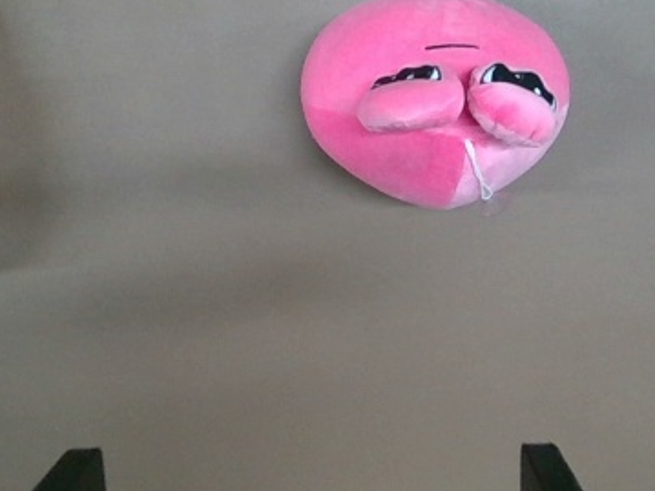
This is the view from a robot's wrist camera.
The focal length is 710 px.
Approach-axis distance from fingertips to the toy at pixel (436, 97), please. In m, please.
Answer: Looks like 0.242 m.
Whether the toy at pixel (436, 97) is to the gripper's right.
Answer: Yep.
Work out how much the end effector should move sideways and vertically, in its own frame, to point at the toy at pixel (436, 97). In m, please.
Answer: You'd move 0.056 m right and 0.090 m up.
